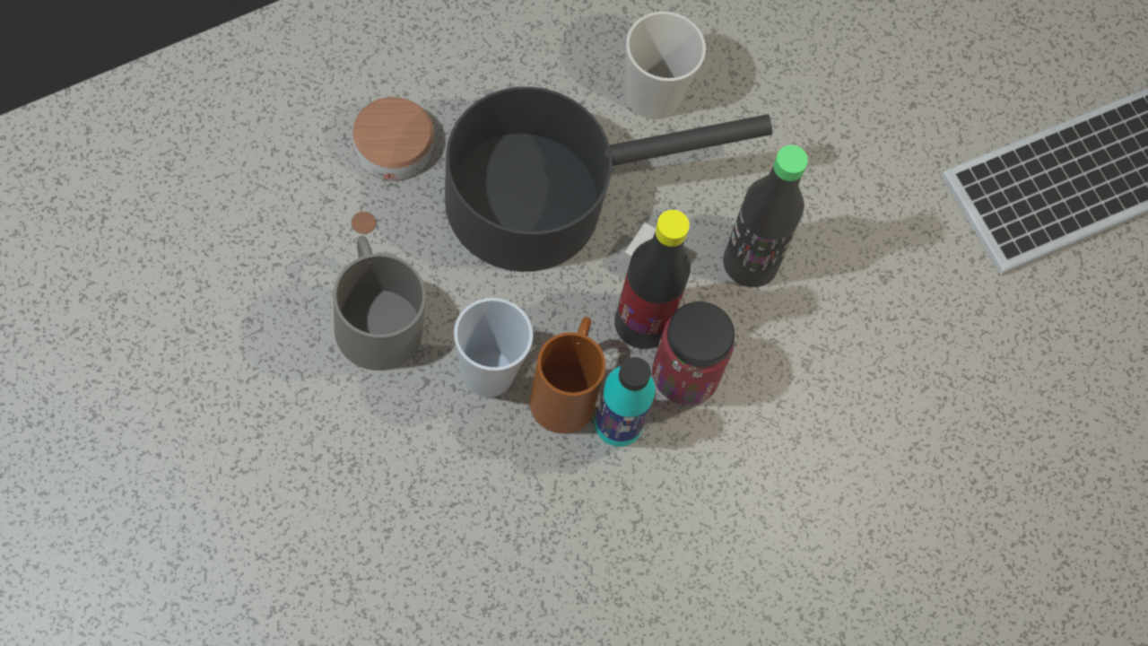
Prompt: Find out if the jar located at (693, 353) is farther than 5 ft from the camera
True or false?
Response: true

Prompt: Estimate the real-world distance between the point at (69, 243) and the coin located at (363, 222). Answer in feet.
Response: 1.0 ft

Prompt: What's the depth to the can located at (393, 138)? Answer in feet.
Response: 7.2 ft

